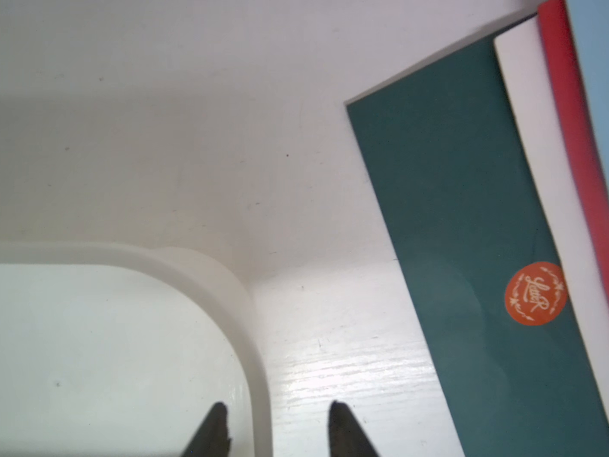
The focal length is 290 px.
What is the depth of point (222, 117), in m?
0.135
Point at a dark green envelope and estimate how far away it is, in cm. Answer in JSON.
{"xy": [434, 127], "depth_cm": 13.1}
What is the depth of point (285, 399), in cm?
15.6
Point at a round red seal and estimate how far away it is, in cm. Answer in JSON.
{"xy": [537, 292], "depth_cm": 14.1}
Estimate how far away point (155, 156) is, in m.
0.139
